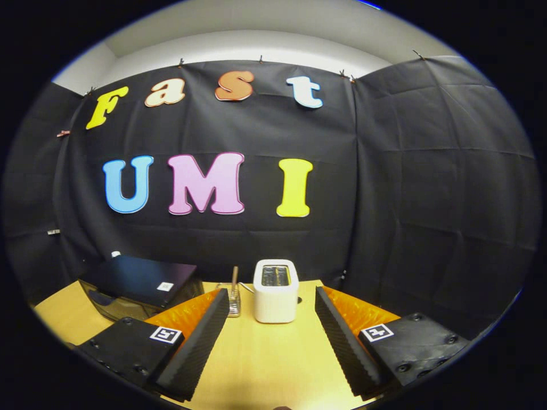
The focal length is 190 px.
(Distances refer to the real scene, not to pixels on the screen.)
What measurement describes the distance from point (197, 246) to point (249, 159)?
1.793 feet

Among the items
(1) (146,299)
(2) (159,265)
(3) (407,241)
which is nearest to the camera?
(1) (146,299)

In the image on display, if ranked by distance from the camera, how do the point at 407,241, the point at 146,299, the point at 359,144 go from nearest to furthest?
the point at 146,299, the point at 407,241, the point at 359,144

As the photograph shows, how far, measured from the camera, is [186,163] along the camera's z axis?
31.33 inches

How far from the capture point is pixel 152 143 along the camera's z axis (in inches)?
29.39

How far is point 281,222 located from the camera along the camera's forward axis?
911 mm

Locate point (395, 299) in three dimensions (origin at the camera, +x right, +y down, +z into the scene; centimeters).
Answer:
(63.9, 56.0, 69.8)

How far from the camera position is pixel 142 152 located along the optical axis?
29.05 inches

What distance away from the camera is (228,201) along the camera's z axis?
2.794ft

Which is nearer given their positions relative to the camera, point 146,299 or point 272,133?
point 146,299

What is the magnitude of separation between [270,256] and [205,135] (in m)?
0.764

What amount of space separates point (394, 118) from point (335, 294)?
1040 millimetres

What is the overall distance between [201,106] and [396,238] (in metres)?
1.242

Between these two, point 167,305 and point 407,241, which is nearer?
point 167,305

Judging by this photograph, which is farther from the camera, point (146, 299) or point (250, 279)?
point (250, 279)

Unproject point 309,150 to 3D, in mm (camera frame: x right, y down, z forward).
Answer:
(185, -326, 913)

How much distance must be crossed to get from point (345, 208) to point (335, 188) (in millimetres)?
141

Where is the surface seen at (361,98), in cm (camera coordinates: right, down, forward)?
(54.8, -78.0, 89.4)

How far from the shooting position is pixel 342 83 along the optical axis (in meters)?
0.927

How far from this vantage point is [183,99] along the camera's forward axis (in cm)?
75.2

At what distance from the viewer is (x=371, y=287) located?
855 millimetres

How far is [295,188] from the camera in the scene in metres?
0.913

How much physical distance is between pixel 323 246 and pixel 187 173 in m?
0.820
